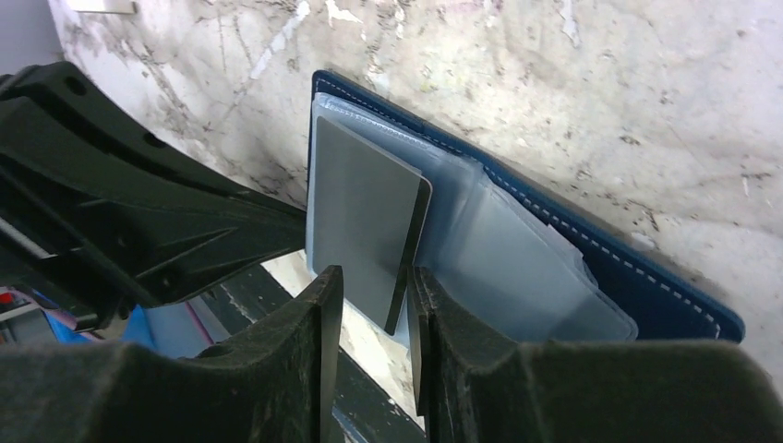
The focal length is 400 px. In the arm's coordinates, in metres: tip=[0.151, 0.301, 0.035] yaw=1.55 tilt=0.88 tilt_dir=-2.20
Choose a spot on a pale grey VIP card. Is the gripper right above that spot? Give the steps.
Pale grey VIP card: at (373, 191)
Spot straight below the gripper: (395, 263)
Error right in the picture ~ -0.009 m
Error up in the picture ~ 0.028 m
Picture right, in the arm's axes = (cos(yaw), sin(yaw)) = (cos(1.55), sin(1.55)) = (0.021, 1.000)
Picture up, in the arm's axes = (-sin(yaw), cos(yaw)) = (-1.000, 0.021)
Move = error right * picture right + error up * picture up = -0.009 * (0.021, 1.000) + 0.028 * (-1.000, 0.021) = (-0.028, -0.008) m
Target = tip + move = (0.151, 0.301) + (-0.028, -0.008) = (0.123, 0.293) m
Length of the move = sqrt((-0.028)**2 + (-0.008)**2) = 0.029 m
Lined up (within 0.02 m)? 0.029 >= 0.02, so no
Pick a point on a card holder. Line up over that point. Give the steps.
Card holder: at (675, 313)
Spot straight below the gripper: (395, 263)
Error right in the picture ~ 0.089 m
Error up in the picture ~ 0.016 m (as if seen from straight overhead; perspective puts the point's pixel below the landing spot)
Picture right, in the arm's axes = (cos(yaw), sin(yaw)) = (cos(1.55), sin(1.55)) = (0.021, 1.000)
Picture up, in the arm's axes = (-sin(yaw), cos(yaw)) = (-1.000, 0.021)
Move = error right * picture right + error up * picture up = 0.089 * (0.021, 1.000) + 0.016 * (-1.000, 0.021) = (-0.014, 0.089) m
Target = tip + move = (0.151, 0.301) + (-0.014, 0.089) = (0.137, 0.390) m
Length of the move = sqrt((-0.014)**2 + 0.089**2) = 0.090 m
Lined up already (within 0.02 m)? 0.090 >= 0.02, so no
